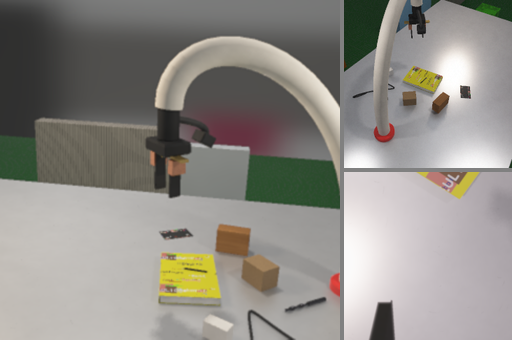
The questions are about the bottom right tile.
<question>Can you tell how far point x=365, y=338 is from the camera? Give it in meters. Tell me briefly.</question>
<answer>From where the picture was taken, point x=365, y=338 is about 0.448m away.</answer>
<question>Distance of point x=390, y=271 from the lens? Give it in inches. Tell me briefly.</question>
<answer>Seen from the camera, point x=390, y=271 lies at a depth of 15.1in.</answer>
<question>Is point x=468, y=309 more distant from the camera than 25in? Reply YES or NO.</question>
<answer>NO</answer>
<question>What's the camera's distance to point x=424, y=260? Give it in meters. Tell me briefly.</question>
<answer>Point x=424, y=260 sits 0.375m from the camera.</answer>
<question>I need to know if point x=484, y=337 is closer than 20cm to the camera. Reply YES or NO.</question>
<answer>NO</answer>
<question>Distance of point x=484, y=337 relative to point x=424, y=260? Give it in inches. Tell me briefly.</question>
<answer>The distance separating point x=424, y=260 and point x=484, y=337 is roughly 6.4in.</answer>
